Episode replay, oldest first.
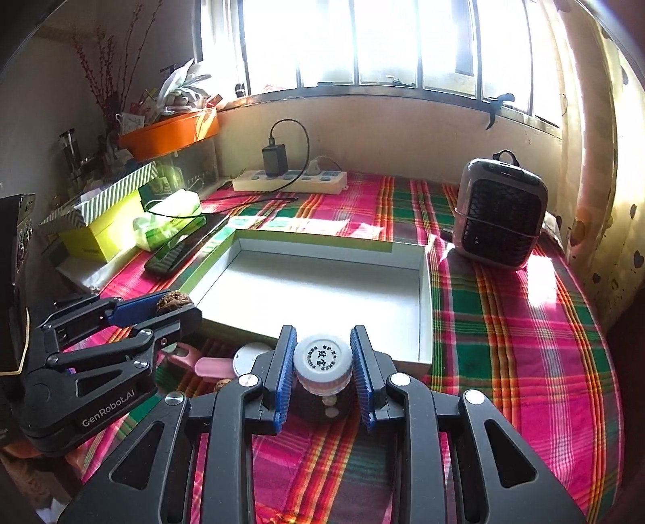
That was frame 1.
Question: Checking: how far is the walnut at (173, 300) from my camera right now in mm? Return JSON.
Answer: {"result_mm": 147}

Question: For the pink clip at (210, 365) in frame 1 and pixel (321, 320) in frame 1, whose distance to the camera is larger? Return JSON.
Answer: {"result": "pixel (321, 320) in frame 1"}

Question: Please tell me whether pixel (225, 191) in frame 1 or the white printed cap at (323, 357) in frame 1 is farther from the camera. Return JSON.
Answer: {"result": "pixel (225, 191) in frame 1"}

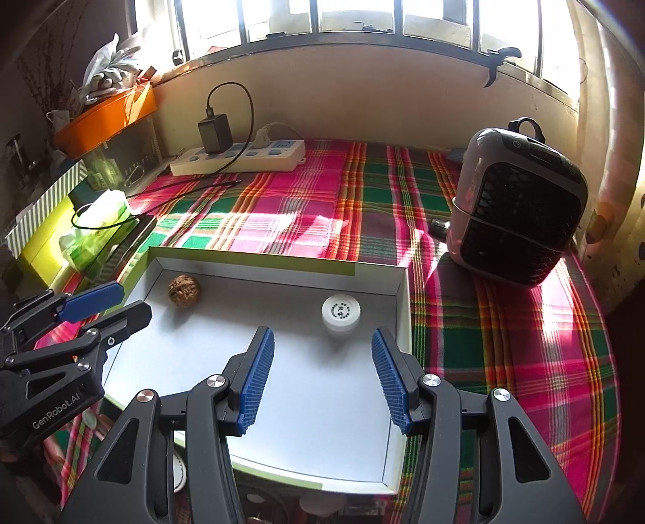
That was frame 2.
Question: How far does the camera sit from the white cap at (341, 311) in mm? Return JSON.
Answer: {"result_mm": 166}

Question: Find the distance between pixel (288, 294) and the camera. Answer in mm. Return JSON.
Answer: {"result_mm": 198}

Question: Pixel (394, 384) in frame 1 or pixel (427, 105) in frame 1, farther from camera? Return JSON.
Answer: {"result": "pixel (427, 105) in frame 1"}

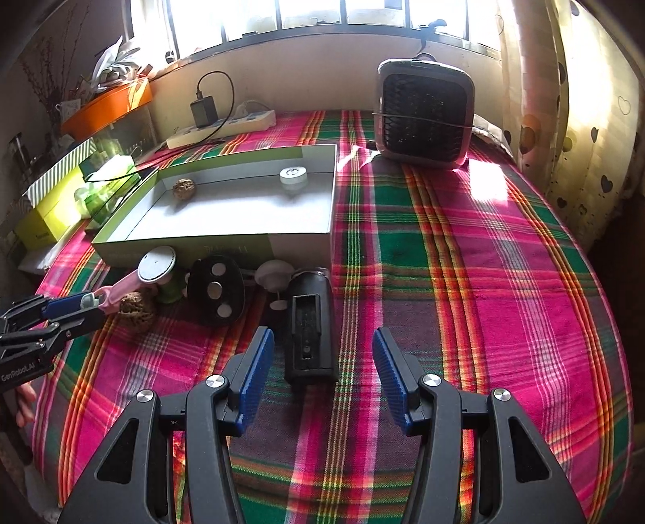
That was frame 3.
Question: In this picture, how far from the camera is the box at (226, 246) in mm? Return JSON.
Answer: {"result_mm": 157}

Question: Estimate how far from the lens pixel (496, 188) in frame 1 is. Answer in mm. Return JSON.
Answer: {"result_mm": 214}

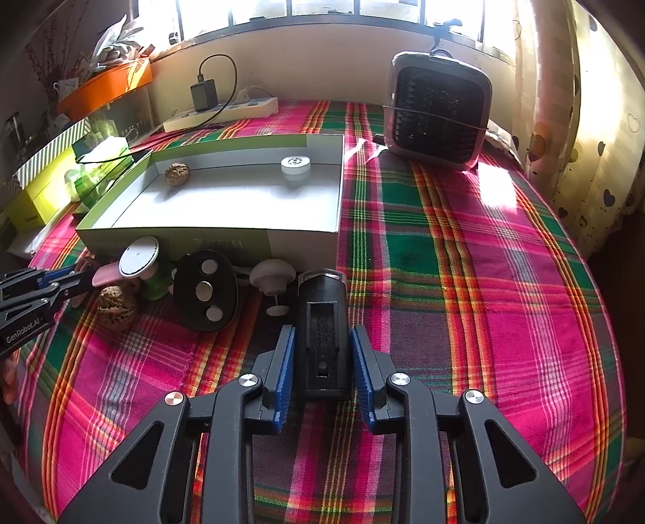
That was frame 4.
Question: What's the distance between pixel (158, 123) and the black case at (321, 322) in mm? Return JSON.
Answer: {"result_mm": 726}

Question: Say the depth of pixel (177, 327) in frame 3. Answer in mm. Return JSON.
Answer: {"result_mm": 149}

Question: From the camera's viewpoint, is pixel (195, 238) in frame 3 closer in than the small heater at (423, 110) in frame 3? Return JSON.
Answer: {"result": true}

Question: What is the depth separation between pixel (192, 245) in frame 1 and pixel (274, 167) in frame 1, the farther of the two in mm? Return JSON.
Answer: {"result_mm": 153}

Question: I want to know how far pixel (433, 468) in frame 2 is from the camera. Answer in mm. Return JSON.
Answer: {"result_mm": 41}

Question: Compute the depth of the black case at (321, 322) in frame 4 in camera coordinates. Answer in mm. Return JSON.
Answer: {"result_mm": 109}

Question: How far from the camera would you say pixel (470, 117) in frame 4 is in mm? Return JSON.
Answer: {"result_mm": 181}

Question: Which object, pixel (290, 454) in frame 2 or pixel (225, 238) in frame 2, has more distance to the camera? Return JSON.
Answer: {"result": "pixel (225, 238) in frame 2"}

